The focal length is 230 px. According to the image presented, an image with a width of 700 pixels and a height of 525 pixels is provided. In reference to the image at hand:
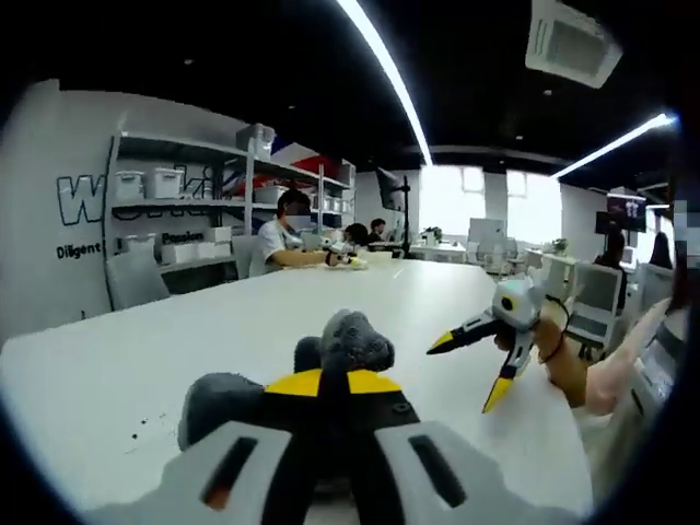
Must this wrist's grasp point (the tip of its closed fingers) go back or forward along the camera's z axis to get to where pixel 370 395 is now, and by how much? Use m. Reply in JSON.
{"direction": "back", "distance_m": 0.038}

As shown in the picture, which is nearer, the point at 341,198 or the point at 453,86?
the point at 453,86

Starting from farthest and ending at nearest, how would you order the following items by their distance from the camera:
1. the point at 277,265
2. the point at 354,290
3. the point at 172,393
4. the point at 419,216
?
the point at 419,216 → the point at 277,265 → the point at 354,290 → the point at 172,393

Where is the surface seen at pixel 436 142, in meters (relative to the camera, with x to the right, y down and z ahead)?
(1.949, -2.562, 4.136)

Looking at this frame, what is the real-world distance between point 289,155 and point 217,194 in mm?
1649

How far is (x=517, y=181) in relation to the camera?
4210mm

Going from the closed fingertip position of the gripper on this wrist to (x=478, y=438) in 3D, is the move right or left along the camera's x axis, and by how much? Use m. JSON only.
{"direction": "right", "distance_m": 0.188}

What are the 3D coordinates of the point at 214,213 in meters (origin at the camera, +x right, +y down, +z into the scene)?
(-1.548, -0.589, 2.384)

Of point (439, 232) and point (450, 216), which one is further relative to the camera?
point (450, 216)

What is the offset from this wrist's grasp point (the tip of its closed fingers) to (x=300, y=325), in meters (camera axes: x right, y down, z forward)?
(-0.121, 0.120, 0.488)

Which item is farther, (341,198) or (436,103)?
(341,198)

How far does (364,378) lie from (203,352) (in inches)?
18.59

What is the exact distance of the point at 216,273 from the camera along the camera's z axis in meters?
2.350

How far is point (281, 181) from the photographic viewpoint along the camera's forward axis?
11.084ft

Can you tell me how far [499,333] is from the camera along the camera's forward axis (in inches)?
11.75

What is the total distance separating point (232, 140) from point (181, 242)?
1.510 metres

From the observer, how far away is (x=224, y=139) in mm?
2367

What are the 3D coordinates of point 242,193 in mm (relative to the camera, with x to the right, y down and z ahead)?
(-1278, -873, 2568)

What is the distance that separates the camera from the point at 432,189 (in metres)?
5.227

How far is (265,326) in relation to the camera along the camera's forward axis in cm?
59.1

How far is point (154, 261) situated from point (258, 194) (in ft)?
6.261

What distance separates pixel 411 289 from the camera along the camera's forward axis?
3.244 feet

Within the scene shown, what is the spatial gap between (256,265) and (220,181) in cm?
156.7

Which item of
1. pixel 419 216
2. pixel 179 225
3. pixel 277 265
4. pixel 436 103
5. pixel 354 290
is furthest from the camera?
pixel 419 216

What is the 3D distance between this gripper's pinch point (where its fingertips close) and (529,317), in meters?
0.279

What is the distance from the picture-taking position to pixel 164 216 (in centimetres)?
179.4

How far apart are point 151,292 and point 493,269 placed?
549.8 cm
